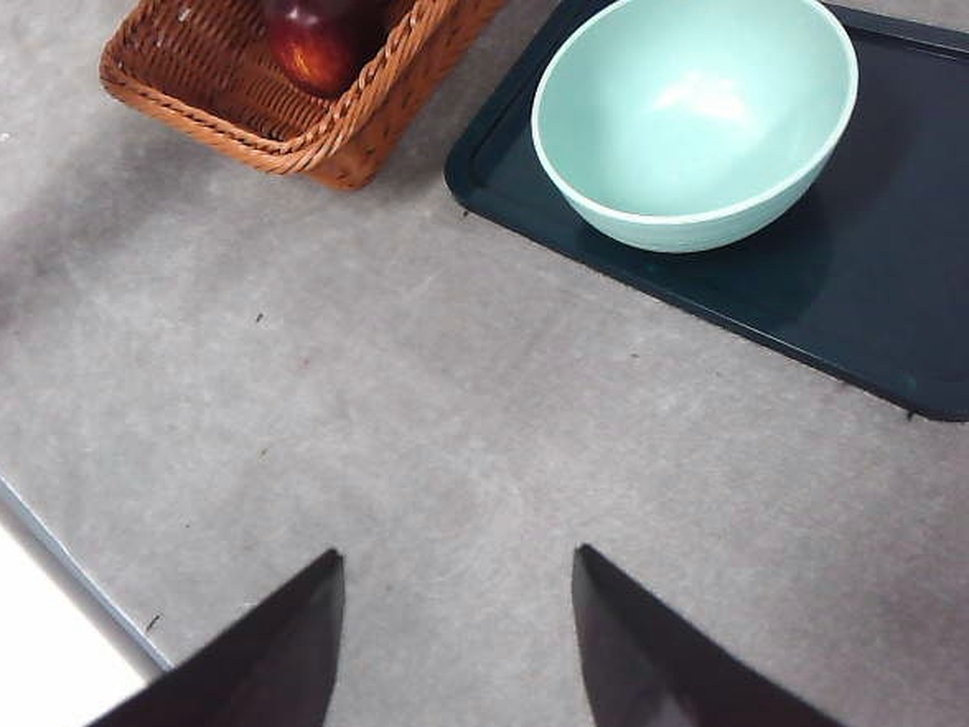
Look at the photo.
The alignment correction needed for the plum at <315, 37> in the end effector's frame is 70 mm to the left and 104 mm up.
The remaining forward travel before the fingers are even with the plum at <315, 37> is 312 mm.
